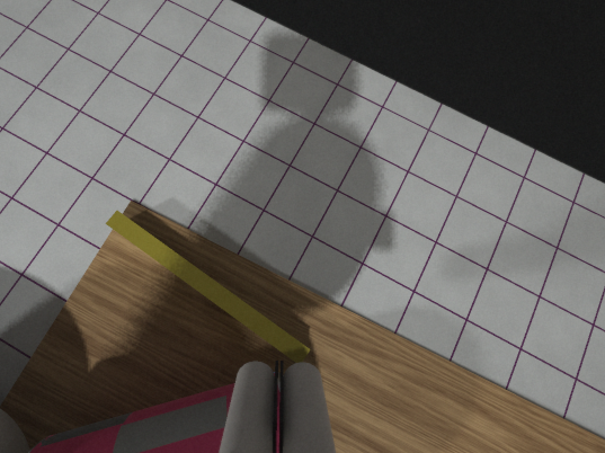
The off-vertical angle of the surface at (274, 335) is 90°.
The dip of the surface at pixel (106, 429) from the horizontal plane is 72°.
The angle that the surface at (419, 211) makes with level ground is 0°.
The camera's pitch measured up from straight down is 15°.
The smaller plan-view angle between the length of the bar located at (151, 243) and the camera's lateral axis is 34°.
